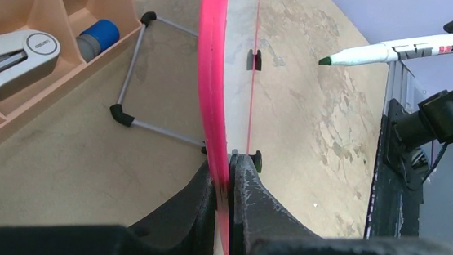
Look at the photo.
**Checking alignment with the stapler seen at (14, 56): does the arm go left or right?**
Left

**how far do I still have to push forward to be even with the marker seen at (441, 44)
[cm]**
5.6 cm

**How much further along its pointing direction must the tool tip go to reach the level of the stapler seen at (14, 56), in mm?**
117 mm

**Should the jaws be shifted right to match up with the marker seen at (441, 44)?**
Yes

